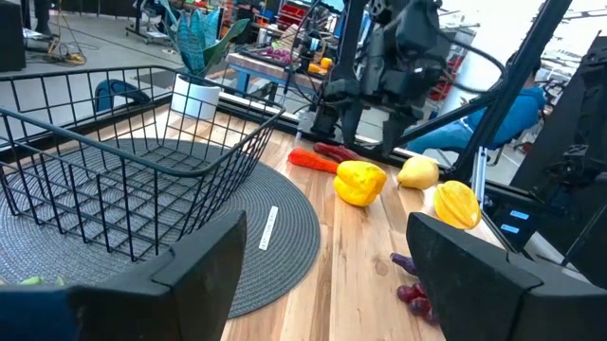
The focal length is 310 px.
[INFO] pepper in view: True.
